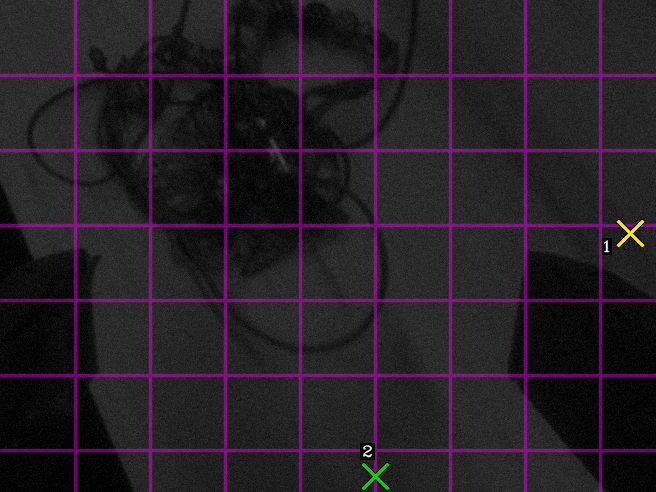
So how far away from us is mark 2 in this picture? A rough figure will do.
around 5 inches
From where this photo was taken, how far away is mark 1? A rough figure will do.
around 6 inches
